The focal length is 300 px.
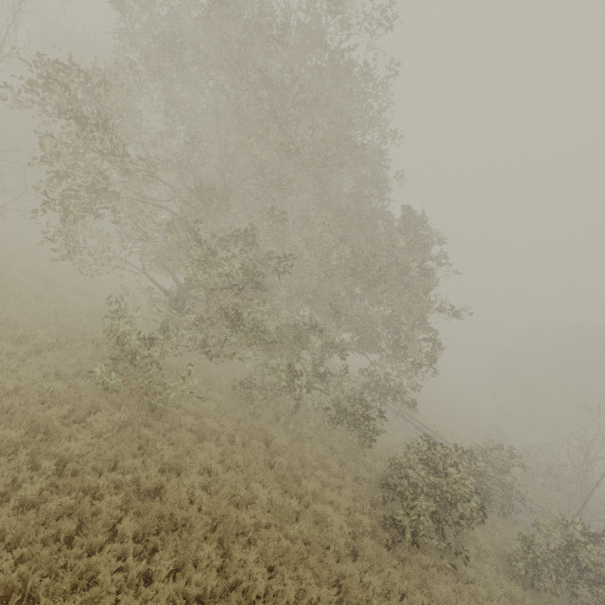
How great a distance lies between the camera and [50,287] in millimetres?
15547

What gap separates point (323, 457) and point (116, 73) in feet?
51.4

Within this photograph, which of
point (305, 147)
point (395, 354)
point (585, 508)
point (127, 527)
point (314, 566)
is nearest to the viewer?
point (127, 527)

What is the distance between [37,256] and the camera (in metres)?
19.8

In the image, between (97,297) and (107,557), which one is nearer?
(107,557)

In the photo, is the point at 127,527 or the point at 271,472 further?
the point at 271,472

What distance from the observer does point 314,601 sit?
7.25 m

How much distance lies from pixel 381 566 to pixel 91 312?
53.4ft

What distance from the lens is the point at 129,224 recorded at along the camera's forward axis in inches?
562

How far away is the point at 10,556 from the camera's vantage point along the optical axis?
16.7 ft

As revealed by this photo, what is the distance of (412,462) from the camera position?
1099cm

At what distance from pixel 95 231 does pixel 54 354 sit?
4.89m

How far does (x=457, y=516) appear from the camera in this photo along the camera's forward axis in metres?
9.87

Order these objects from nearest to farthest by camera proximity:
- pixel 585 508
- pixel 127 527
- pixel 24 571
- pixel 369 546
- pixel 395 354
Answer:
pixel 24 571, pixel 127 527, pixel 369 546, pixel 395 354, pixel 585 508

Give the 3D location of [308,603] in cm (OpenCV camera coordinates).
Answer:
(14, 702, 705)

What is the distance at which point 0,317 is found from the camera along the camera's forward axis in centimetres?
1109

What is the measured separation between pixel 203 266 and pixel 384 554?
10.4m

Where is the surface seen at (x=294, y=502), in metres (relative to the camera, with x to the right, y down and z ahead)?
(-0.25, 6.18, 9.35)

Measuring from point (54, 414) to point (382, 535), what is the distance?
10.7 m

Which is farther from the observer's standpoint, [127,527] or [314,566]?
[314,566]

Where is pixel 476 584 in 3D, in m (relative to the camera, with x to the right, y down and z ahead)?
(5.85, 9.46, 10.14)

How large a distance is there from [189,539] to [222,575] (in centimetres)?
111
